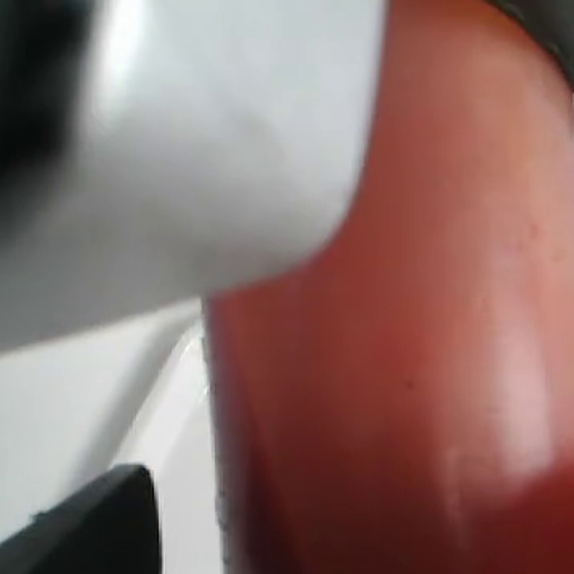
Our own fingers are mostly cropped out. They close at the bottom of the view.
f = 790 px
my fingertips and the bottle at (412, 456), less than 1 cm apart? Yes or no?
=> no
